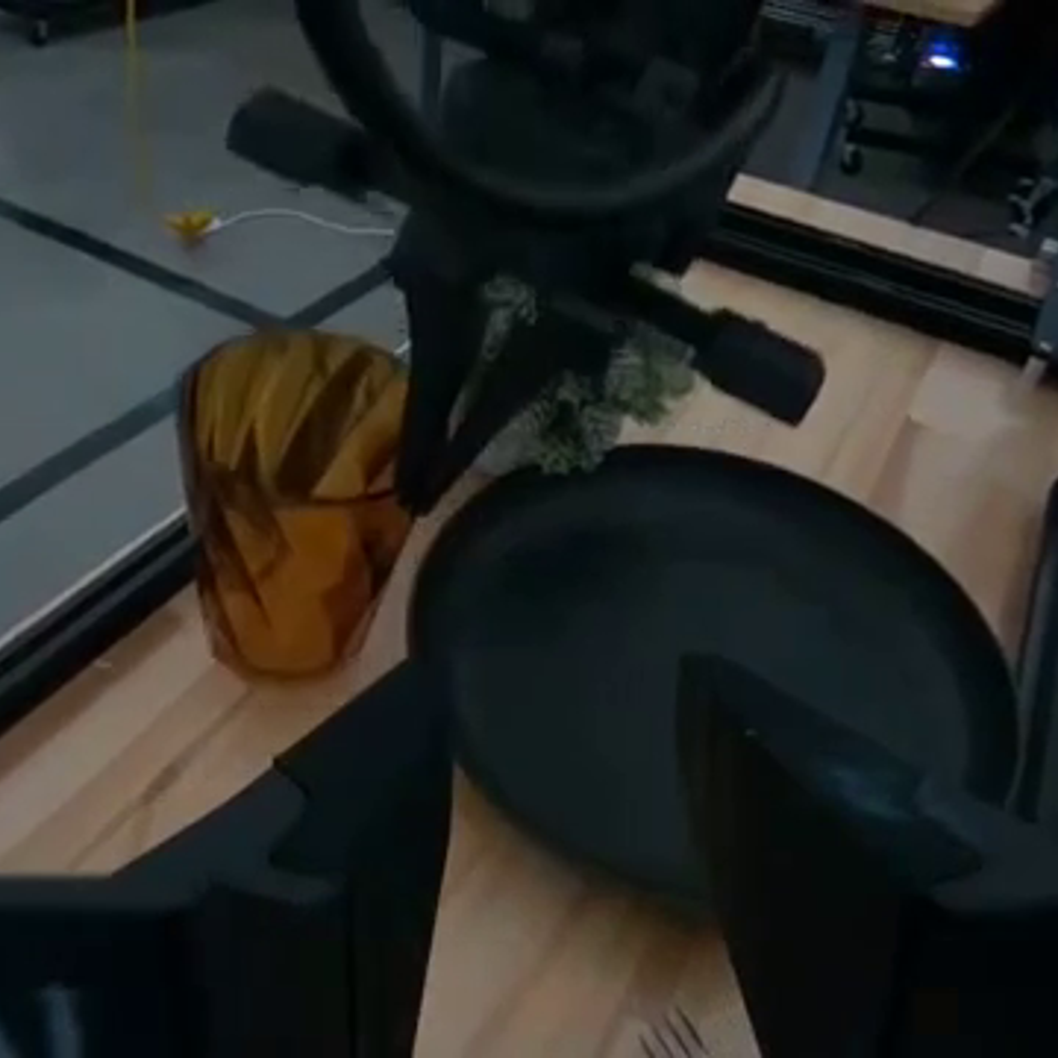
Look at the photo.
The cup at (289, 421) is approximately 0.067 m in width.
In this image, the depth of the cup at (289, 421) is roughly 0.318 m.
